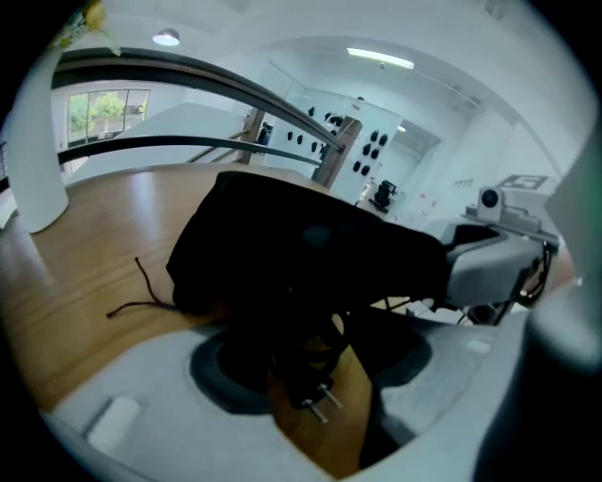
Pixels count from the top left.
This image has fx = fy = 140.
Report the depth value at the spot at x=276, y=136.
1: 548 cm
2: 329 cm
2
What distance is there between the spot at x=234, y=120 and the spot at x=350, y=362?
1: 403 cm
2: 240 cm
2
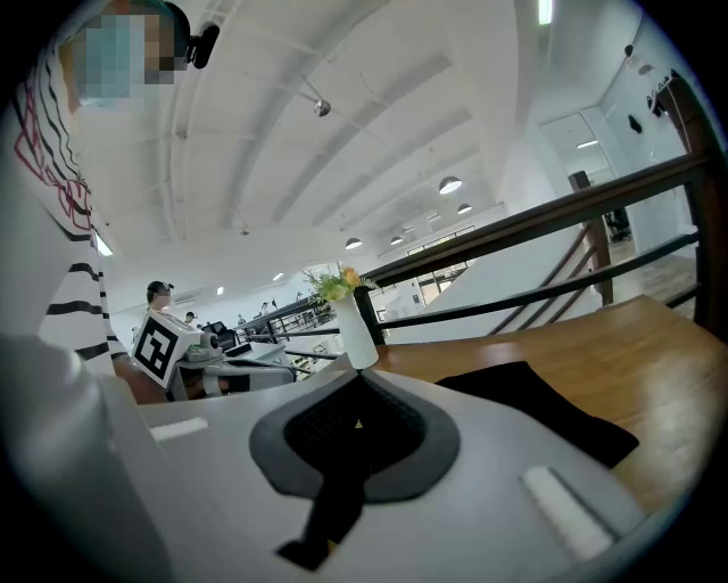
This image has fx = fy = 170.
Report the depth value at the spot at x=414, y=257.
1: 58 cm
2: 19 cm
3: 33 cm
4: 11 cm
1
What distance is there between the spot at x=341, y=203 and the spot at x=356, y=334?
1: 767 cm
2: 456 cm
2
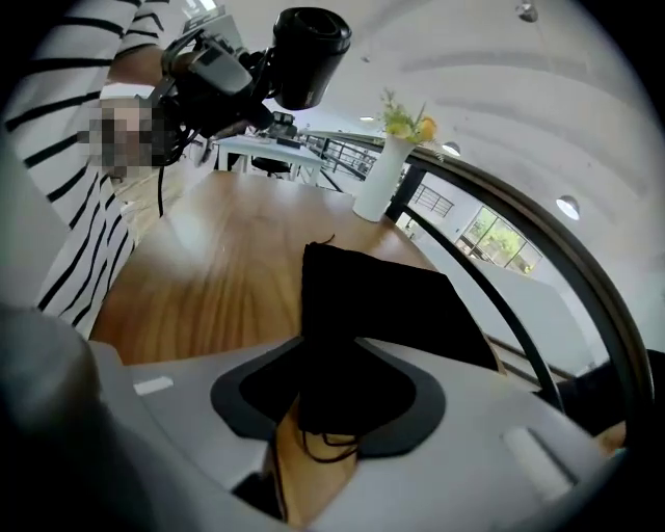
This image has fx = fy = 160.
Report the depth value at the cloth bag @ x=384, y=302.
1: 11 cm
2: 19 cm
2
What distance is there between the spot at x=367, y=202 and the cloth bag @ x=384, y=302?
1: 66 cm
2: 33 cm
2
